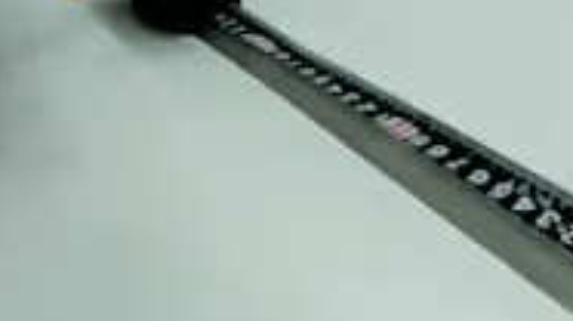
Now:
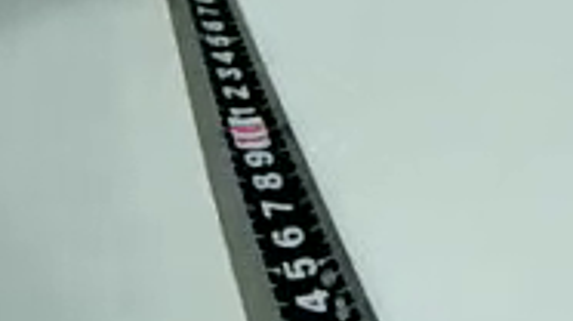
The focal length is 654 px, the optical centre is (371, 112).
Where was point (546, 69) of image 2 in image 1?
[558, 28]
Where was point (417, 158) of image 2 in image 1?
[515, 104]
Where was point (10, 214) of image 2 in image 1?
[229, 246]
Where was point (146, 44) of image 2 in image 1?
[244, 100]
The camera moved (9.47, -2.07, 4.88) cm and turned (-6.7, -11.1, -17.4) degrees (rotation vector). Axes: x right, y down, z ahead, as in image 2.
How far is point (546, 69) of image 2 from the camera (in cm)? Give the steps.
Same point in image 1: (558, 28)
Lens distortion: too large to triangulate
Depth ≈ 22.1 cm
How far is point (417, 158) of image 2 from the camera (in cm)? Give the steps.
Same point in image 1: (515, 104)
Lens distortion: small
Without the rotation = (515, 104) rotated by (6.7, 11.1, 17.4) degrees = (662, 92)
Parallax in x = 662 - 417 = 245 px
Pixels from centre = 662 - 371 = 291 px
Depth = (focal length × move right - pixels from centre × move ahead) / parallax = (654 × 9.47 - 291 × 4.88) / 245 = (6193.38 - 1420.08) / 245 = 4773.3 / 245 = 19.5 cm
